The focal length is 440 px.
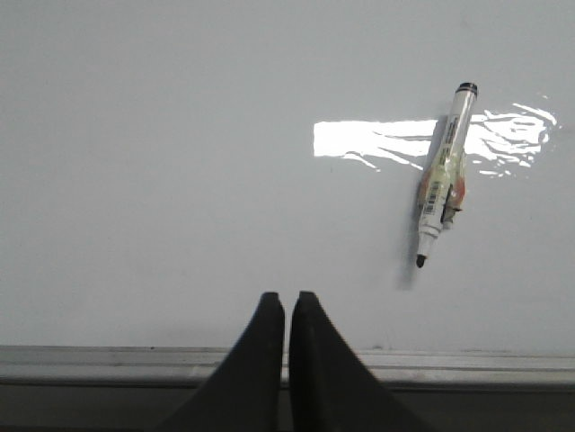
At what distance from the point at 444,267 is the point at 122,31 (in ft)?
0.99

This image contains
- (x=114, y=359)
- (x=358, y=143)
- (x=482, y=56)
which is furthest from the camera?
(x=482, y=56)

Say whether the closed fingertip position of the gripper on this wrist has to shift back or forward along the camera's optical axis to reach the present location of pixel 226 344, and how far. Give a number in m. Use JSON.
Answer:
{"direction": "forward", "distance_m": 0.163}

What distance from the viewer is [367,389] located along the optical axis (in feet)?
0.24

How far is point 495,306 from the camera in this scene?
0.956 ft

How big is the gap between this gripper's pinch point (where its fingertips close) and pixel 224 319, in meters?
0.18

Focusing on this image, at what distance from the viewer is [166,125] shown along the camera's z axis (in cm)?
33.1

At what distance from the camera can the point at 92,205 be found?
0.31 metres

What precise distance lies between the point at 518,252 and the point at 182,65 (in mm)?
281

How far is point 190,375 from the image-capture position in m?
0.27

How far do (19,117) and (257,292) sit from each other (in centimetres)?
21.9

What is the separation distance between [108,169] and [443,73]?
0.866ft

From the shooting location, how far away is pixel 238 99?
0.34 m

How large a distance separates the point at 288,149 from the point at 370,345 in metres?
0.14

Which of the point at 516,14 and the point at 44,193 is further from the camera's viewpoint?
the point at 516,14

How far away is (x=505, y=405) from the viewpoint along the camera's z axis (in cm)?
27.7

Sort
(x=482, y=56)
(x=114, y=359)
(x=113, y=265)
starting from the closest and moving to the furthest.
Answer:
1. (x=114, y=359)
2. (x=113, y=265)
3. (x=482, y=56)

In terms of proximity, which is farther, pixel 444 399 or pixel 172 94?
pixel 172 94

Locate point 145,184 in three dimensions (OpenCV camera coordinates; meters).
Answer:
(-0.101, -0.010, 0.314)

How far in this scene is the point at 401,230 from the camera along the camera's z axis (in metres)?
0.31

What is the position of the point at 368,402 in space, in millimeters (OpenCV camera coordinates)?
(12, 31, 69)

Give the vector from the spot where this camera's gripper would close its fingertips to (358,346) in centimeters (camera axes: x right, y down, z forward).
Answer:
(4.4, 6.0, 16.4)

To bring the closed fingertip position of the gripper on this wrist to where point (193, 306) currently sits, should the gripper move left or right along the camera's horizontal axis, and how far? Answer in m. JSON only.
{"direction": "left", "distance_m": 0.061}

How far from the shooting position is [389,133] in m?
0.33

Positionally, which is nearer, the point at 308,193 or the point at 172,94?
the point at 308,193

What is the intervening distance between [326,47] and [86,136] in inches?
7.71

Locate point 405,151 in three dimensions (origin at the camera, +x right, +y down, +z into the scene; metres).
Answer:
(0.087, -0.034, 0.327)
